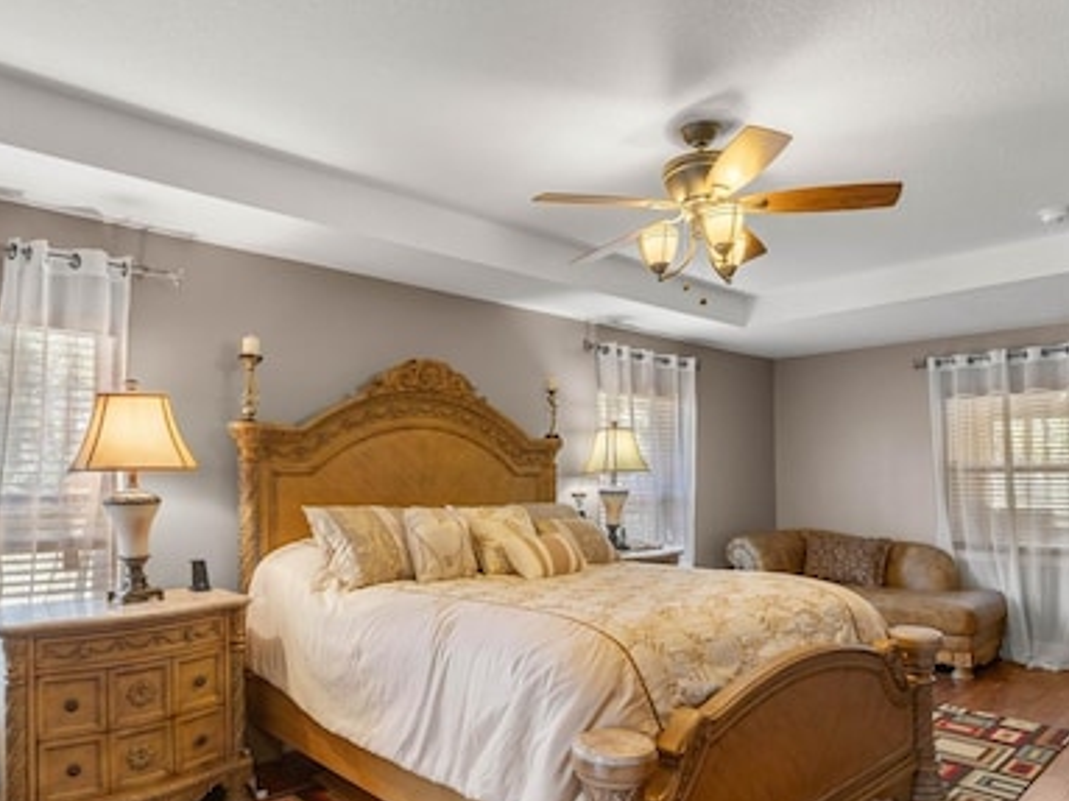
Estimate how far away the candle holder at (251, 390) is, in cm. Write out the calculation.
Edges: (250, 351), (250, 422)
Real size: about 31.7 cm
Size in pixels = 422 - 351 = 71 px
Focal length: about 740 px
Depth = focal length * real size / size in pixels = 740 * 31.7 / 71 = 330.4 cm
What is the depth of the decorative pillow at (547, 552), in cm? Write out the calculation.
Edges: (503, 554), (582, 557)
Real size: about 35.1 cm
Size in pixels = sqrt((582 - 503)^2 + (557 - 554)^2) = 79 px
Depth = focal length * real size / size in pixels = 740 * 35.1 / 79 = 328.8 cm
